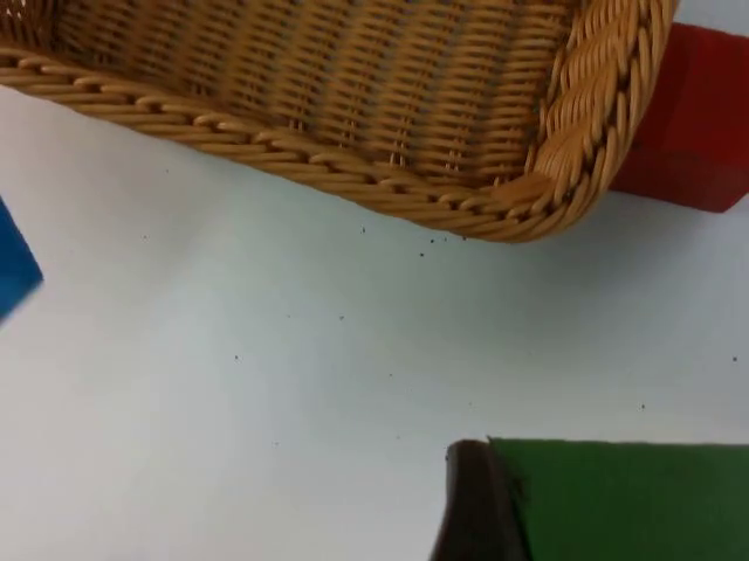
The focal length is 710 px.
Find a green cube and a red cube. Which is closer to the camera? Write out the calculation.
Green cube: pixel (620, 497), depth ~ 10.3 cm
Red cube: pixel (691, 117), depth ~ 25.1 cm
Comparison: 10.3 < 25.1
Answer: green cube
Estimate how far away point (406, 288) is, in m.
0.30
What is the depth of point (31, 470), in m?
0.31
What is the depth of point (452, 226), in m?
0.24
